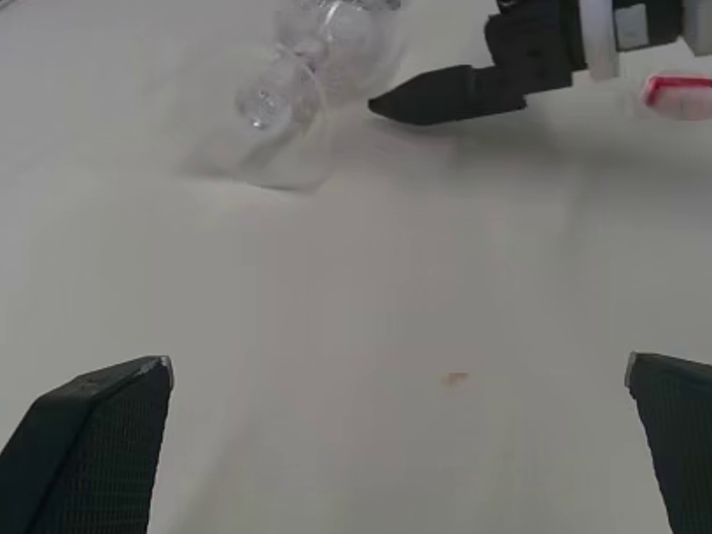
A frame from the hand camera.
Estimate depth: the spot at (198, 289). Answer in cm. approx. 24.1 cm
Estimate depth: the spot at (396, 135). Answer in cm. approx. 33.6 cm
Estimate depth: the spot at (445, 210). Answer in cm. approx. 28.4 cm
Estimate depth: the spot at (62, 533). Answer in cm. approx. 6.5 cm
